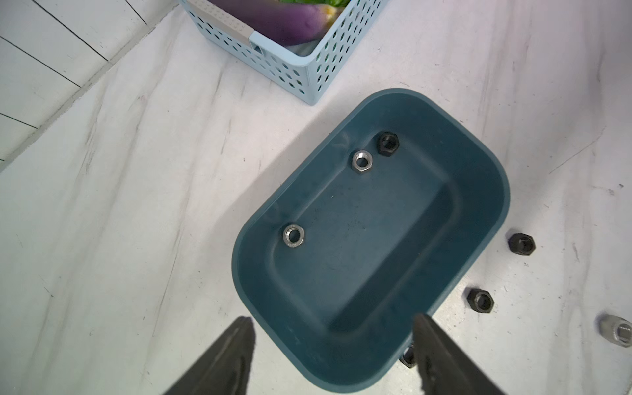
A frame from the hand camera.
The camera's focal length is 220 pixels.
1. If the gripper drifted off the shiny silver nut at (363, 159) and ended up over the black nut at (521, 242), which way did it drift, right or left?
right
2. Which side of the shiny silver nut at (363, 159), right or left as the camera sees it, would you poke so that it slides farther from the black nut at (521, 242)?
right
